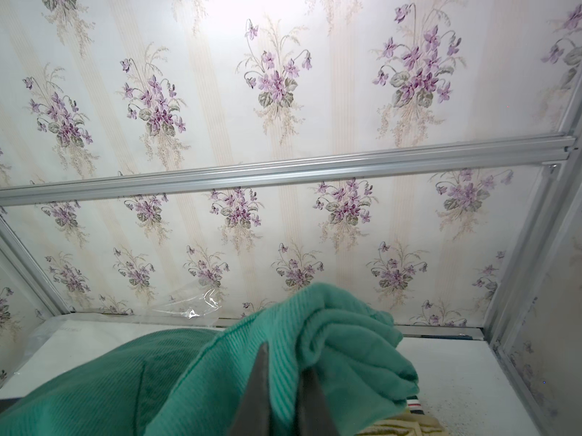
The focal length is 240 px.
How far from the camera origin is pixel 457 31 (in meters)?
0.362

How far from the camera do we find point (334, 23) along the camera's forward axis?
0.373 m

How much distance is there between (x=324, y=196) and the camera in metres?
0.502

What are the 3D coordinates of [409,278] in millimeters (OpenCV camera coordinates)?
(266, 128, 565)

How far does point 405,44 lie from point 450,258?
394 mm

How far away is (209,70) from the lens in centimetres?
41.9

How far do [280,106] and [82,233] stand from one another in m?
0.595

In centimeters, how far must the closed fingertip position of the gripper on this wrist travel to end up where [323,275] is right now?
50.7

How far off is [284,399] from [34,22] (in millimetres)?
666

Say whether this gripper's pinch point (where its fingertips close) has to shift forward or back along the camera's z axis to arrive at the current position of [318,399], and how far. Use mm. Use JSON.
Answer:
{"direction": "back", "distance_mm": 27}

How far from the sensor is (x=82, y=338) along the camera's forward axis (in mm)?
644

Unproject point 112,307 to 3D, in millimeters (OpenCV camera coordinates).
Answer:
(-549, 258, 728)

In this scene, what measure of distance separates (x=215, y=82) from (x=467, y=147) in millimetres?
443

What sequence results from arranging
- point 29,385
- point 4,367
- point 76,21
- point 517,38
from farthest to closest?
point 4,367, point 29,385, point 76,21, point 517,38

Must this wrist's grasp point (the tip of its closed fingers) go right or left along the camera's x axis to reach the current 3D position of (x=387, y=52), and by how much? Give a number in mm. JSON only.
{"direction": "right", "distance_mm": 151}

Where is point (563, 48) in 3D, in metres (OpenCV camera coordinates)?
(0.380, -0.222, 0.358)

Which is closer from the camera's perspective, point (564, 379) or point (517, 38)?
point (517, 38)

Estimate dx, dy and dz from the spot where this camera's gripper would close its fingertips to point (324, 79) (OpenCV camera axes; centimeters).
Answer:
(5.8, -26.5, 31.2)

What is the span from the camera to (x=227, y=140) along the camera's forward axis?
47.0 centimetres

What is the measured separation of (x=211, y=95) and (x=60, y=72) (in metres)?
0.293

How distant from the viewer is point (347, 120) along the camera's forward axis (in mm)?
433

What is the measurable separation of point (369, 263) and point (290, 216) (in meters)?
0.205

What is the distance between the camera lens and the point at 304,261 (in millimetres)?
578

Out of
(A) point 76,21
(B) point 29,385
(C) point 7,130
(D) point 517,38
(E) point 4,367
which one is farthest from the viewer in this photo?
(E) point 4,367

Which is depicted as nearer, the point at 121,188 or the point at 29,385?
the point at 121,188

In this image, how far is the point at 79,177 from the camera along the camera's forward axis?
537 millimetres

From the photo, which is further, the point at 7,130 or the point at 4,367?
the point at 4,367
